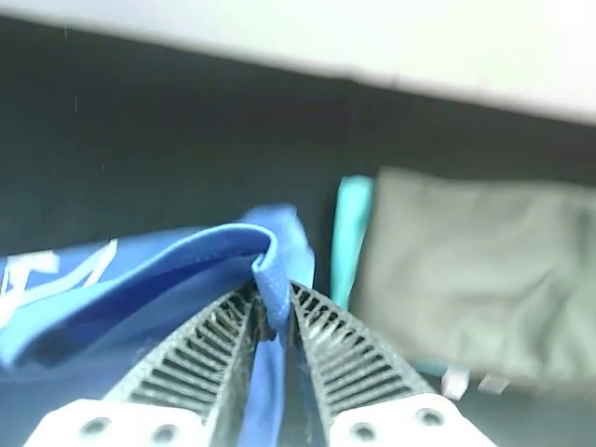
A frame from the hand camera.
Operator: which one closer to camera, the surface at [30, 287] or the surface at [62, 51]?
Robot: the surface at [30, 287]
Operator: Judging from the image, how far is the surface at [485, 358] from the surface at [129, 21]?
Robot: 43.2 centimetres
Operator: the surface at [179, 153] vs the surface at [155, 20], which is further away
Robot: the surface at [155, 20]
Operator: Along the optical axis, what's the offset from the surface at [189, 396] to the surface at [129, 21]?
Robot: 34.3 centimetres
Operator: How far into the scene is the surface at [485, 358], counting from the camera?
Robot: 25.0 centimetres
Operator: Calculate the distance from the surface at [189, 396] to the surface at [155, 20].
Robot: 42.8 centimetres
Operator: Find the real distance, not the image one, between the surface at [179, 153] and the surface at [30, 287].
Robot: 15.2 centimetres
